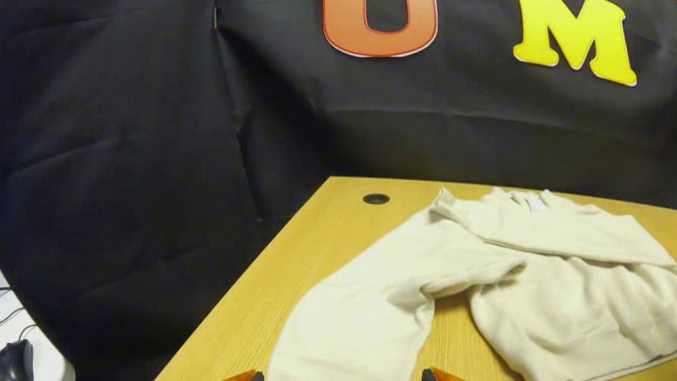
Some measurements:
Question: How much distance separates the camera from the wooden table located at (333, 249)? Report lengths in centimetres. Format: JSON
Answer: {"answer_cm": 41.8}

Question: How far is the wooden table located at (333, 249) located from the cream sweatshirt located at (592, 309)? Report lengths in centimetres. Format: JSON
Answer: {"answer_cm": 33.5}

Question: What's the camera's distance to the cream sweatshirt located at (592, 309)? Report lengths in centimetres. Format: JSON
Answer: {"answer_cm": 23.6}

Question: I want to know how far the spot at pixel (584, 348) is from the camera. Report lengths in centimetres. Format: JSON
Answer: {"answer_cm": 19.2}

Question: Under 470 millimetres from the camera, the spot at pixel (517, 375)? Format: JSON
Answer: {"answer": true}

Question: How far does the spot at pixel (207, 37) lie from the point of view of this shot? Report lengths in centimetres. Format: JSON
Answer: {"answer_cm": 67.1}

